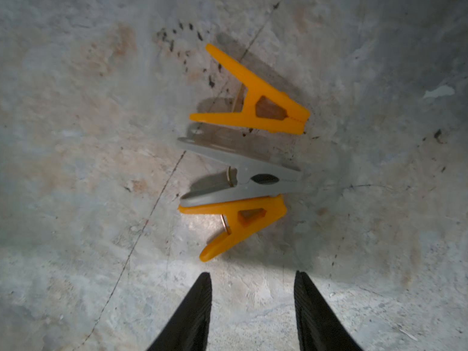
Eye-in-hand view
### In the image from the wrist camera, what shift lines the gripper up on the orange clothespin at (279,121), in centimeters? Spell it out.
Right one centimetre and up seven centimetres

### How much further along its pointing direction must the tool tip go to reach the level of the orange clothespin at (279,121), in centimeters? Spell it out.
Two centimetres

